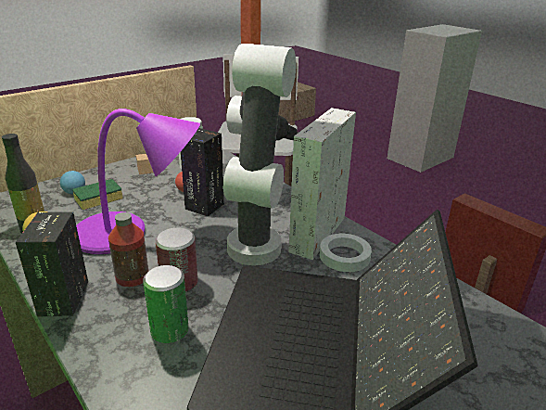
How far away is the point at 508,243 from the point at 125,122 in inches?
61.73

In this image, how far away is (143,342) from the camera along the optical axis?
2.659ft

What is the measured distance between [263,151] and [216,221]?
302 millimetres

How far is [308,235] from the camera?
3.280ft

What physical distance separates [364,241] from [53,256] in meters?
0.63

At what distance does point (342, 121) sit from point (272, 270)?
34.4 cm

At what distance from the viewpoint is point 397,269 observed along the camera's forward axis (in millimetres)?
832

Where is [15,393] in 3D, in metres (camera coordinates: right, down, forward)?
(-0.911, 0.666, 1.677)

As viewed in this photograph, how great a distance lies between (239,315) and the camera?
0.85 metres

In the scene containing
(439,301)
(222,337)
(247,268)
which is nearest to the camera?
(439,301)

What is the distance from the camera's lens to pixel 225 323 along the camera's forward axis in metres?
0.84

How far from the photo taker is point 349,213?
2802 mm

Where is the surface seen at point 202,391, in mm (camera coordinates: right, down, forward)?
(-106, 280, 713)

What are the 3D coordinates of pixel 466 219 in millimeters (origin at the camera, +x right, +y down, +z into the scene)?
(849, 63, 2072)

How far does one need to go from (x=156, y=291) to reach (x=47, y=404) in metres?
1.21

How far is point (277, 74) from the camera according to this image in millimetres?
856

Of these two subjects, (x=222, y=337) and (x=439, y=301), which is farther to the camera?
(x=222, y=337)

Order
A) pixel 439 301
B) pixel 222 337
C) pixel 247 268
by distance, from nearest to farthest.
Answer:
pixel 439 301 → pixel 222 337 → pixel 247 268

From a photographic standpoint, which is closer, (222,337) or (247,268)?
(222,337)

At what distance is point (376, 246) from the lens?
1075mm

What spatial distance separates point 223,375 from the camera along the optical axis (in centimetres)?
74.0

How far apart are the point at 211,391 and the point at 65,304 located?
32.7 centimetres
